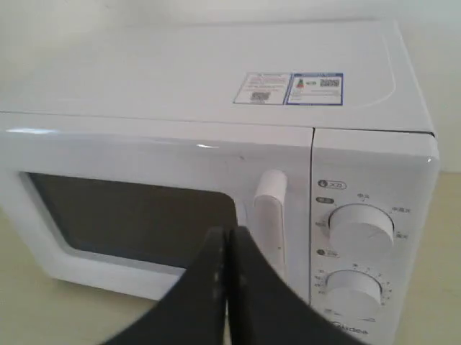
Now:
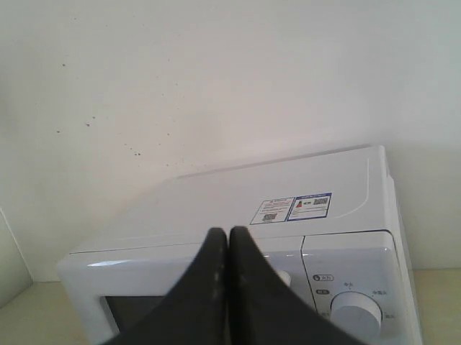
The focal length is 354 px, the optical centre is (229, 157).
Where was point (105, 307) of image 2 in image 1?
[28, 186]
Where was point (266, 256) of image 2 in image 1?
[259, 150]
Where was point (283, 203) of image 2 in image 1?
[277, 80]
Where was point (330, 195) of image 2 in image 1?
[341, 76]
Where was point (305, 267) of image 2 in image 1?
[312, 169]
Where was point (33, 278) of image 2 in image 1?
out of view
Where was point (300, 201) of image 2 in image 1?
[300, 80]
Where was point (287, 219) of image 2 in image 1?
[285, 102]
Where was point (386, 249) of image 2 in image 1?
[430, 159]
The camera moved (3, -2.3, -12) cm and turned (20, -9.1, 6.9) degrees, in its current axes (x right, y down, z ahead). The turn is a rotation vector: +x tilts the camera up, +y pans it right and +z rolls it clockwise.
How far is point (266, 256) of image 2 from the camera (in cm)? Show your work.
In image 1: (259, 150)
Lens distortion: small
Without the rotation = (259, 150) rotated by (-20, 9.1, -6.9) degrees = (327, 272)
Shift in x = 327 − 266 = 61 px
Pixels from centre = 327 − 229 = 98 px
Depth = (focal length × move right − pixels from centre × move ahead) ÷ shift = (354 × 3 − 98 × (-12)) ÷ 61 = (1062 − (-1176)) ÷ 61 = 2238 ÷ 61 = 36.7 cm
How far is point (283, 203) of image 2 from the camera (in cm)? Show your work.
In image 1: (277, 80)
Lens distortion: small
Without the rotation = (277, 80) rotated by (-20, 9.1, -6.9) degrees = (333, 196)
Shift in x = 333 − 283 = 50 px
Pixels from centre = 333 − 229 = 104 px
Depth = (focal length × move right − pixels from centre × move ahead) ÷ shift = (354 × 3 − 104 × (-12)) ÷ 50 = (1062 − (-1248)) ÷ 50 = 2310 ÷ 50 = 46.2 cm
